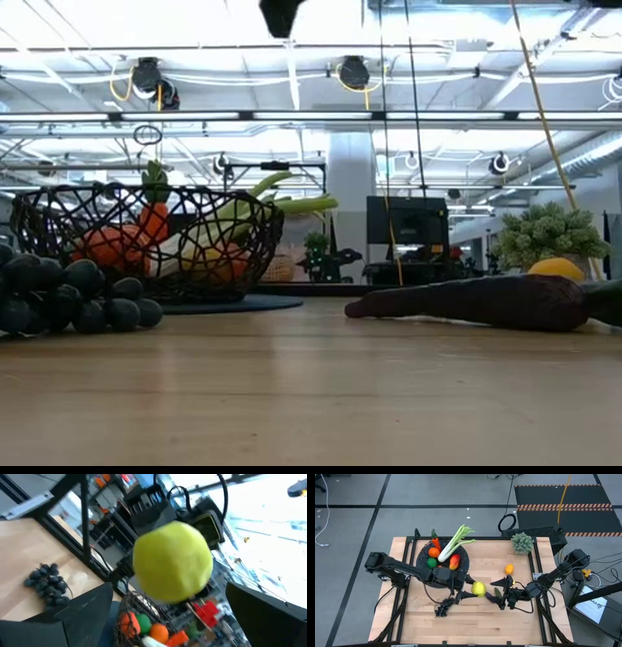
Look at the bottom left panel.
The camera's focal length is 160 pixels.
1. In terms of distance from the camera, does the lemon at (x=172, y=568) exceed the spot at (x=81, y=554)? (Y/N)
N
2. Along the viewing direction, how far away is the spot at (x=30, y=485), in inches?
97.6 in
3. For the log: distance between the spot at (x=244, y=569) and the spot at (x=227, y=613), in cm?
228.3 cm
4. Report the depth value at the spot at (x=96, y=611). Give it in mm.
82 mm
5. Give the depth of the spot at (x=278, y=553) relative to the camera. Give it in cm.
344.9 cm
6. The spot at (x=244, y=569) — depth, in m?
4.796 m
